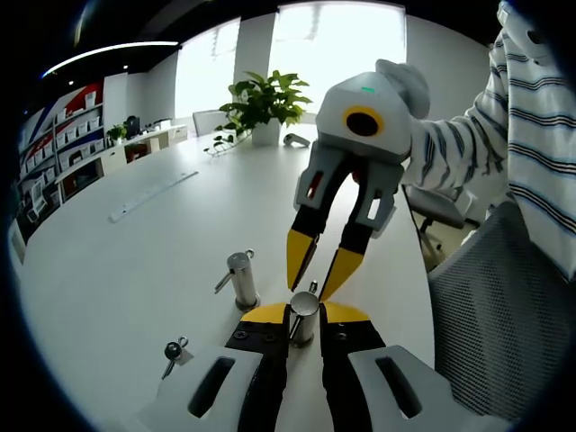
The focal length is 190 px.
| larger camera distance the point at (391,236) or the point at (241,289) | The point at (391,236) |
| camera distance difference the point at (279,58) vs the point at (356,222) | 1767 millimetres |
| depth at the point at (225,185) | 415 millimetres |
